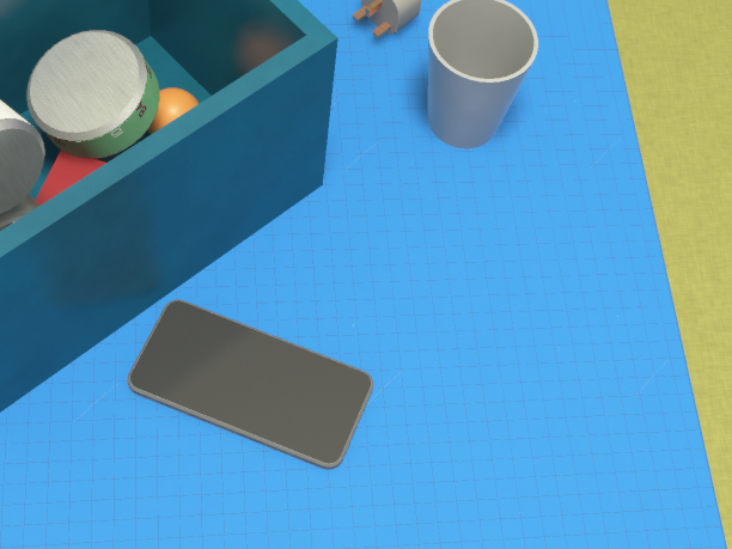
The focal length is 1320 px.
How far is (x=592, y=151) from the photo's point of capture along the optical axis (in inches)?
39.88

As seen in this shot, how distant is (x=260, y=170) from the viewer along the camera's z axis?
0.885 metres

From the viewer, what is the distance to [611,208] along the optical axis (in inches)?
38.92

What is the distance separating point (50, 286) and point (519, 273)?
0.340 metres

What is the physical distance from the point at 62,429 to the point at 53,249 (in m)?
0.154

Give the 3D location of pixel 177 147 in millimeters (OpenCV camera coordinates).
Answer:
(-112, -75, 785)

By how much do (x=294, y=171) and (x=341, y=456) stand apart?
0.203 m

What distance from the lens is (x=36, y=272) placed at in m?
0.772

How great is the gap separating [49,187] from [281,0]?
206 mm

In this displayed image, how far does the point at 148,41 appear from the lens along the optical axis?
3.358ft

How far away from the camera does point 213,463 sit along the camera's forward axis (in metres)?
0.864

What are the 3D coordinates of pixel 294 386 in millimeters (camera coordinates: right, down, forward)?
(-48, 76, 887)

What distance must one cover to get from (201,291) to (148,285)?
47 mm

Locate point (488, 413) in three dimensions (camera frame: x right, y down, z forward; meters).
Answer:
(0.084, 0.095, 0.898)

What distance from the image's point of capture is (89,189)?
75.9 cm

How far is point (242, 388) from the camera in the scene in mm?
883

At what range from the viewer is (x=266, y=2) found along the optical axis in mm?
845
